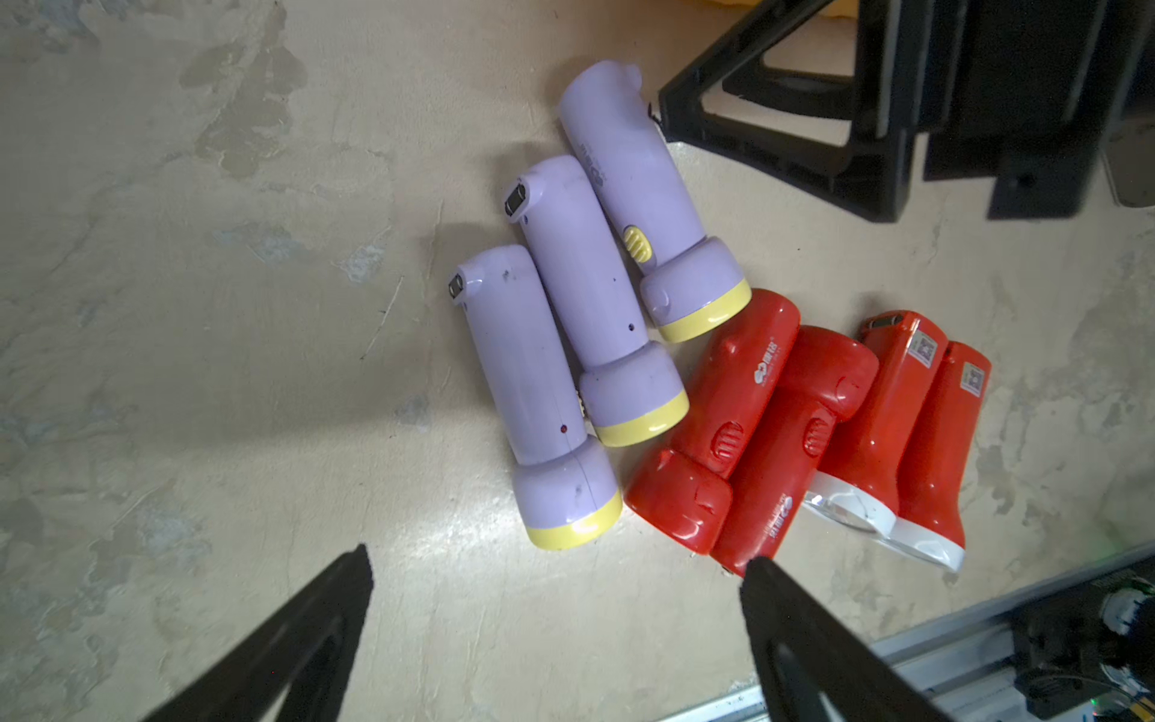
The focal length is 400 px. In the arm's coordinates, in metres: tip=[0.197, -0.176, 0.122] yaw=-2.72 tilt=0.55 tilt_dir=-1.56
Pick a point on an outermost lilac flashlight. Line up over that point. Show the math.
Outermost lilac flashlight: pixel (695, 289)
Spot straight below the gripper: (518, 487)
Gap right in the picture ≈ 0.077 m
Gap up in the picture ≈ 0.078 m
Picture right, in the arm's axes = (cos(yaw), sin(yaw)) = (cos(-2.72), sin(-2.72)) = (-0.912, -0.409)
Picture up, in the arm's axes = (-sin(yaw), cos(yaw)) = (0.409, -0.912)
Move = gap right * picture right + gap up * picture up = 0.077 * (-0.912, -0.409) + 0.078 * (0.409, -0.912) = (-0.038, -0.103) m
Goal = tip + move = (0.197, -0.176) + (-0.038, -0.103) = (0.159, -0.279) m
Distance to move = sqrt((-0.038)^2 + (-0.103)^2) = 0.110 m
Lined up to begin with (within 0.02 m)? 0.110 >= 0.02, so no
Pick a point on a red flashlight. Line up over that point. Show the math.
Red flashlight: pixel (680, 490)
Spot straight below the gripper: (518, 487)
Gap right in the picture ≈ 0.070 m
Gap up in the picture ≈ -0.004 m
Picture right, in the arm's axes = (cos(yaw), sin(yaw)) = (cos(-2.72), sin(-2.72)) = (-0.912, -0.409)
Picture up, in the arm's axes = (-sin(yaw), cos(yaw)) = (0.409, -0.912)
Move = gap right * picture right + gap up * picture up = 0.070 * (-0.912, -0.409) + (-0.004) * (0.409, -0.912) = (-0.065, -0.025) m
Goal = tip + move = (0.197, -0.176) + (-0.065, -0.025) = (0.132, -0.201) m
Distance to move = sqrt((-0.065)^2 + (-0.025)^2) = 0.070 m
Lined up to begin with (within 0.02 m)? 0.070 >= 0.02, so no
